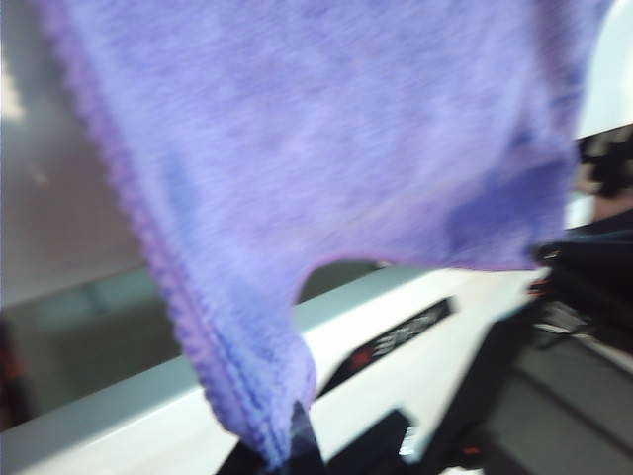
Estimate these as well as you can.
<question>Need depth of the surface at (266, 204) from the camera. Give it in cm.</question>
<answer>17.5 centimetres</answer>
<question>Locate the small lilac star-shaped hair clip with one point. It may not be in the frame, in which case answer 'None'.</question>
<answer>None</answer>
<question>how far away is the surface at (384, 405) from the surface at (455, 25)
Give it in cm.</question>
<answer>28.6 centimetres</answer>
